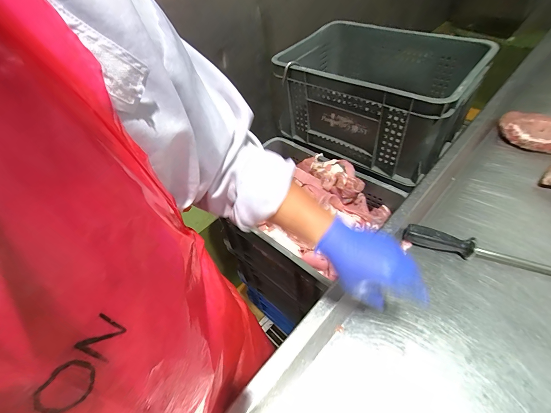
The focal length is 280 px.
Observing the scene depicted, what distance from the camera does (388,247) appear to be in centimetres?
39.0

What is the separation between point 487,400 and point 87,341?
511mm

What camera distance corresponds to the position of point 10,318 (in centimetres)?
14.6

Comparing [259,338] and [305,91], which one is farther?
[305,91]

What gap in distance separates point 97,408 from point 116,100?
0.21m

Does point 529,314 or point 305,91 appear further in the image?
point 305,91

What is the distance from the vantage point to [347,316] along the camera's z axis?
484 mm

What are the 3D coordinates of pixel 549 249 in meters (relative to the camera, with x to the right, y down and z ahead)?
(0.527, 0.082, 0.539)

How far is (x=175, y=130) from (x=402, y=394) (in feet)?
1.56

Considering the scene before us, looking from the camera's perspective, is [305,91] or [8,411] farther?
[305,91]

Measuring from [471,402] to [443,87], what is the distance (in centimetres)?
87.0

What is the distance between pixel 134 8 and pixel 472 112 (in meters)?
2.69

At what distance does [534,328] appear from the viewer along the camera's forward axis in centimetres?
45.4

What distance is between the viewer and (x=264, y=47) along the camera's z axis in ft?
3.18

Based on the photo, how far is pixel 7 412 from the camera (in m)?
0.15

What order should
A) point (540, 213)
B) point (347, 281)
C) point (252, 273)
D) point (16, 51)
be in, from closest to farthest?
point (16, 51) → point (347, 281) → point (540, 213) → point (252, 273)

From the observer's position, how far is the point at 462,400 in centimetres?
39.9

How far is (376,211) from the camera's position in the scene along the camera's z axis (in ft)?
2.70

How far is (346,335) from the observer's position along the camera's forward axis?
1.542 ft

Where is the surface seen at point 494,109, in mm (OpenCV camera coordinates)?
(682, -301, 875)

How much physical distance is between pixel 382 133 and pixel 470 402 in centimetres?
59.0

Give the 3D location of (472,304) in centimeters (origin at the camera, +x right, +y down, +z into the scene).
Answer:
(34.3, 17.0, 48.8)

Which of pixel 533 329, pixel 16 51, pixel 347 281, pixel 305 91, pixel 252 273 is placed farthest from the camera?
pixel 252 273
